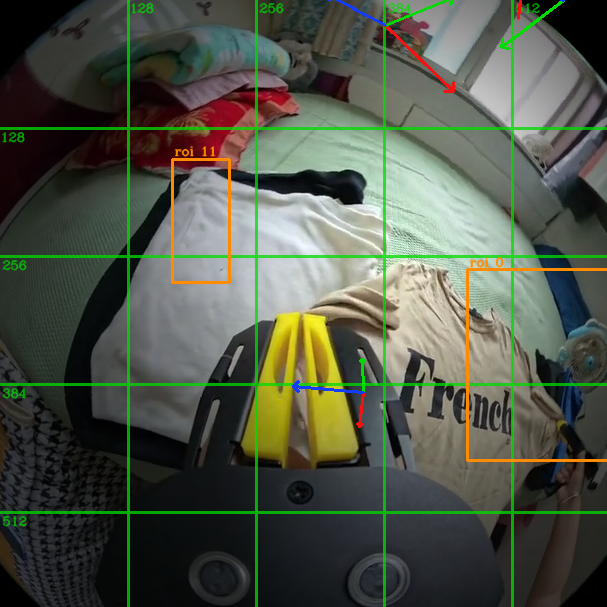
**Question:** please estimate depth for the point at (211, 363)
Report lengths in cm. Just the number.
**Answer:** 18.8

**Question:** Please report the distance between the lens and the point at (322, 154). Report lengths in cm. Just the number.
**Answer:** 54.6

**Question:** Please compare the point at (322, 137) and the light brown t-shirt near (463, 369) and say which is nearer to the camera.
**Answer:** light brown t-shirt near (463, 369)

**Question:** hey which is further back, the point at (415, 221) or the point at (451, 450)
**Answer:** point at (415, 221)

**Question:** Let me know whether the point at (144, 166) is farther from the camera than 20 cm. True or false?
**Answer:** true

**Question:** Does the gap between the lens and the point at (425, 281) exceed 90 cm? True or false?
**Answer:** false

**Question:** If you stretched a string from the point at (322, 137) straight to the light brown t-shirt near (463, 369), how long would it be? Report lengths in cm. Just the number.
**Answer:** 77.2

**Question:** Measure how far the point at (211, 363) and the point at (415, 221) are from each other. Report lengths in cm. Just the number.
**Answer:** 53.2

